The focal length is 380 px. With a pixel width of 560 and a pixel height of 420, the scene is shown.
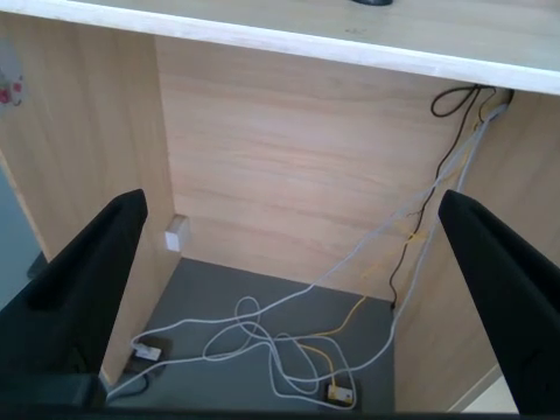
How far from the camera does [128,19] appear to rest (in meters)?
0.336

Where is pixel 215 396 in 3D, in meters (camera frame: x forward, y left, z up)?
(1.078, 0.176, -0.519)

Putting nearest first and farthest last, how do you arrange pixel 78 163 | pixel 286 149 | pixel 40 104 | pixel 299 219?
1. pixel 40 104
2. pixel 78 163
3. pixel 286 149
4. pixel 299 219

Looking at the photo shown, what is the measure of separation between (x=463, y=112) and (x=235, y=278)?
33.57 inches

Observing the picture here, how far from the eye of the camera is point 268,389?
1097mm

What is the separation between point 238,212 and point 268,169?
0.201 m

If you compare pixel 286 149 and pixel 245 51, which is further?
pixel 286 149

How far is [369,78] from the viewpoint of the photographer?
2.764 ft

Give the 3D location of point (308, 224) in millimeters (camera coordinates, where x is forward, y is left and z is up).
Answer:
(1152, -90, -43)

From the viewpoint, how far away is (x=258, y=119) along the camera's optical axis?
945 mm

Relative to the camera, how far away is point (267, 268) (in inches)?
52.66

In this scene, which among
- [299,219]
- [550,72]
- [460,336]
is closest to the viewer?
[550,72]

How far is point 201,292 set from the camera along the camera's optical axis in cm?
129.2

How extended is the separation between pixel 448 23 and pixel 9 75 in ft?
1.733

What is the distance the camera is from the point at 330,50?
1.043ft

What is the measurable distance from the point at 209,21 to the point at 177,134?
0.719m

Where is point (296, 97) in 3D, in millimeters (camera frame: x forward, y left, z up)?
(892, -42, 256)

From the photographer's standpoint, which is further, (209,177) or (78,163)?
(209,177)

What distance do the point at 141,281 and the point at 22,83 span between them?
683mm

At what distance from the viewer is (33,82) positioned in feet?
1.786

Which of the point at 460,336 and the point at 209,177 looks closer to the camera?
the point at 460,336

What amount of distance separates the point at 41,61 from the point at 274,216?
724mm

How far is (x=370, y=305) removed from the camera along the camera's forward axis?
1.279 metres
